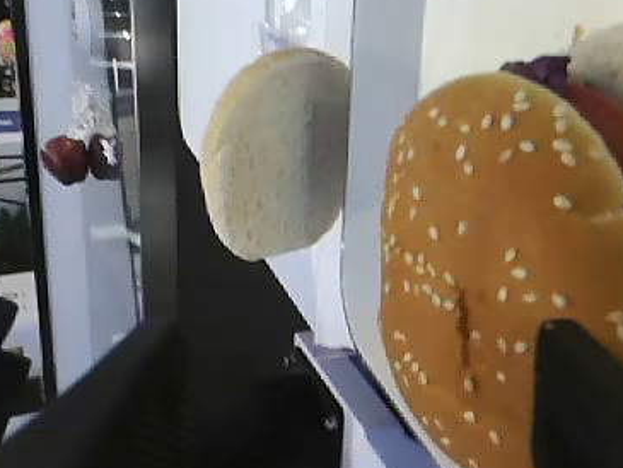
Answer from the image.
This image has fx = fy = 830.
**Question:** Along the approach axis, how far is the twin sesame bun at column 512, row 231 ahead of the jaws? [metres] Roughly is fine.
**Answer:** 0.03 metres

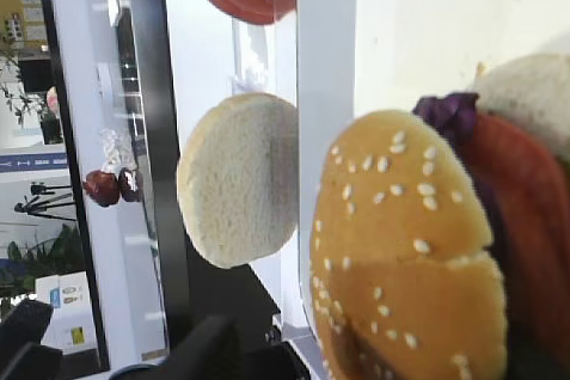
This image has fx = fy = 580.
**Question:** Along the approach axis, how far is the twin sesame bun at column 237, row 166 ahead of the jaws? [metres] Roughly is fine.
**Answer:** 0.16 metres

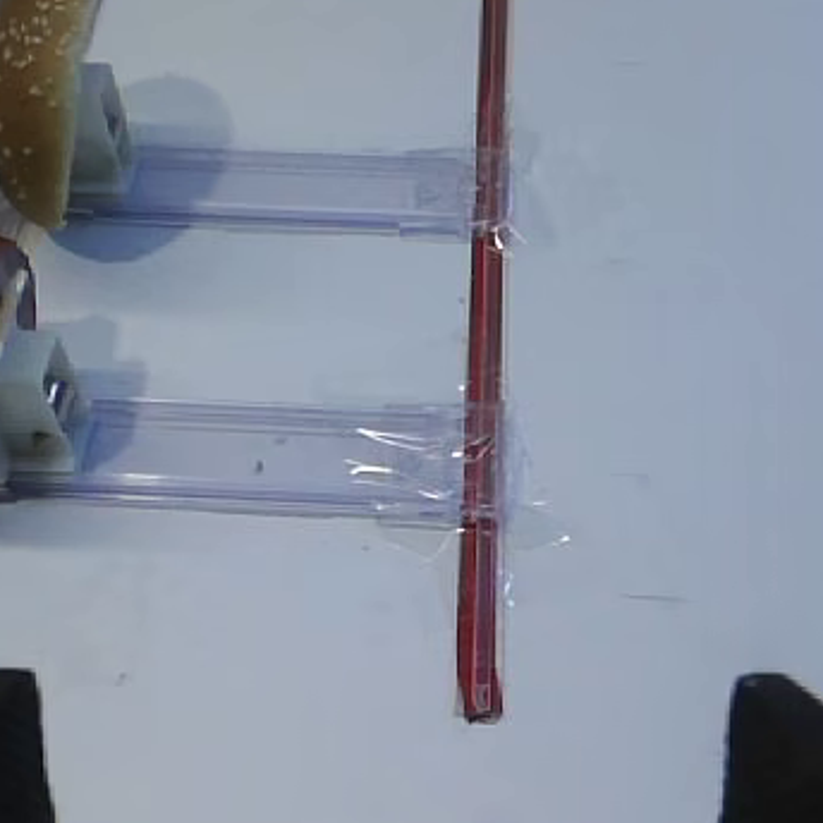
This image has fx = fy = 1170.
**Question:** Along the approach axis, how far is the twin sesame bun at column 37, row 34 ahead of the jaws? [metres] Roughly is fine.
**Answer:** 0.25 metres

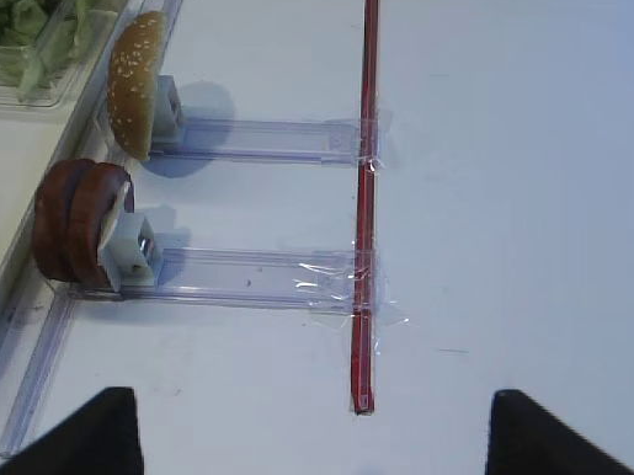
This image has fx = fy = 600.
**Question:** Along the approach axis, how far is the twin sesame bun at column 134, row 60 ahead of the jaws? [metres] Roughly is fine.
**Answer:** 0.25 metres

